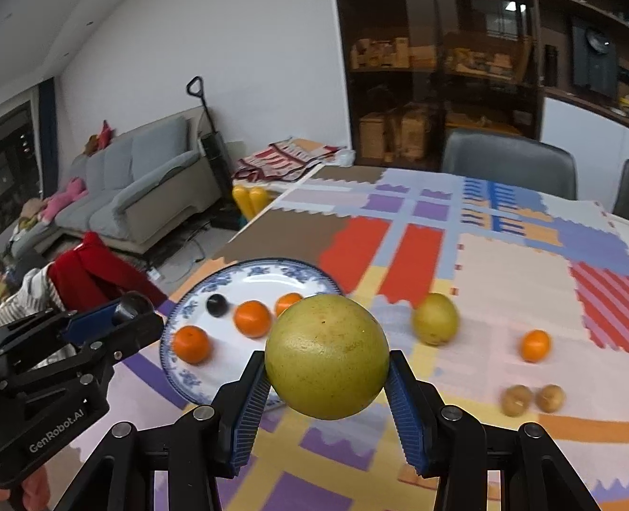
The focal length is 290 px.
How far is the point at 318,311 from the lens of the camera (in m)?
0.100

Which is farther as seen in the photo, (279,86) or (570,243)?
(279,86)

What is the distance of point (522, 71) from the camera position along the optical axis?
0.756 meters

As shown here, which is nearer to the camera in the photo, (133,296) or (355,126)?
(133,296)

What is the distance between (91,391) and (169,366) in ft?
0.662

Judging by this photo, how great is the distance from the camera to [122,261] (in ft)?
1.532

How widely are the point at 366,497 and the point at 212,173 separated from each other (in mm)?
2212

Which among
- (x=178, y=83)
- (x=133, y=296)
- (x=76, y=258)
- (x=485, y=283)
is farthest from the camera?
(x=178, y=83)

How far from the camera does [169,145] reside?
6.232ft

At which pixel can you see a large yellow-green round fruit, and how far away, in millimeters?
[327, 356], 90 millimeters

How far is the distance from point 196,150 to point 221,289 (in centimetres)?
187.0

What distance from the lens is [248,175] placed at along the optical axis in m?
1.372

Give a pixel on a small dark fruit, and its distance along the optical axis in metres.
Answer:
[217,304], 0.321 metres

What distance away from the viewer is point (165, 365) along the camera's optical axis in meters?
0.264

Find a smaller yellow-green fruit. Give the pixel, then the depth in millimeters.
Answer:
(436, 319), 240 millimeters

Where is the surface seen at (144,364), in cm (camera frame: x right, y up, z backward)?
(-20.2, -12.2, -28.3)

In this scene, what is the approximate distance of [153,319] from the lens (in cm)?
15.4

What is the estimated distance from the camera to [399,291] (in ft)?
1.077

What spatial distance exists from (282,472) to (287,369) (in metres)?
0.158

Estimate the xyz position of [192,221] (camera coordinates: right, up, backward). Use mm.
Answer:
(-990, 290, -2215)
